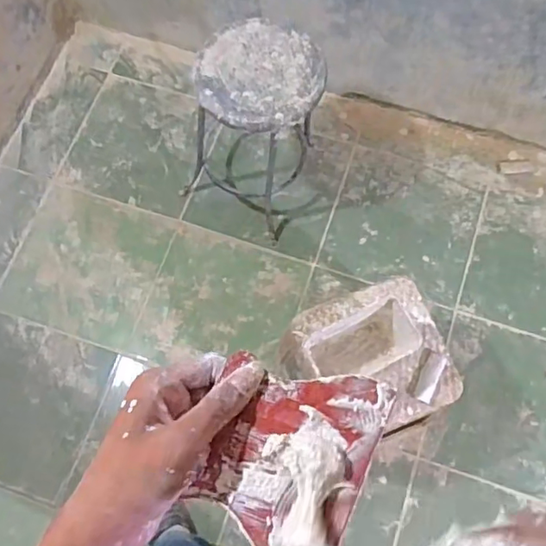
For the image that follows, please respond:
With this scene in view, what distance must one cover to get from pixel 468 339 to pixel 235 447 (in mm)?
1267

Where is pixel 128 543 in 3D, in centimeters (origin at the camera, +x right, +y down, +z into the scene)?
(-8.3, 15.5, 31.2)

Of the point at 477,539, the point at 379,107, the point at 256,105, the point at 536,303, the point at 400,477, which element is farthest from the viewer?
the point at 379,107

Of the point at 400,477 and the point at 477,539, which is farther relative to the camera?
the point at 400,477

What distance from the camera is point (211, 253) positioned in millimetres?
1529

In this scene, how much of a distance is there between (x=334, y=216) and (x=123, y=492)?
1.344 metres

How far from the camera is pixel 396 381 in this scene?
1078mm

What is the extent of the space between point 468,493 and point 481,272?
0.589m

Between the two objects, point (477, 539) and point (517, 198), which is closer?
point (477, 539)

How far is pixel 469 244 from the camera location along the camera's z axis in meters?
1.560

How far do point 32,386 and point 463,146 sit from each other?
138.0cm

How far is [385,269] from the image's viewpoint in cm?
154.8

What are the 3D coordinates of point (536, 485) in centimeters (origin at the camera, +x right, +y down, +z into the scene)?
(65.1, 52.5, 134.9)

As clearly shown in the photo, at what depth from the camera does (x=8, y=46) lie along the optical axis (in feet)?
4.896

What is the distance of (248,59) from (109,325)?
29.92 inches

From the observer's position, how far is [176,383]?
0.341 meters

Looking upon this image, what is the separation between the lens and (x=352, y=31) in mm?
1431

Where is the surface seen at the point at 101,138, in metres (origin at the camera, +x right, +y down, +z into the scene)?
(-0.504, -0.394, 1.647)

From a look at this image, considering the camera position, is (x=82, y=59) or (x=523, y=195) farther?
(x=82, y=59)

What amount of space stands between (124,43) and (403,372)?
4.513ft

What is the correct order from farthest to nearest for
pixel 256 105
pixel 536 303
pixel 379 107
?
pixel 379 107 > pixel 536 303 > pixel 256 105

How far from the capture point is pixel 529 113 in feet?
5.012

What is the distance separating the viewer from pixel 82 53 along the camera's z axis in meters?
1.791
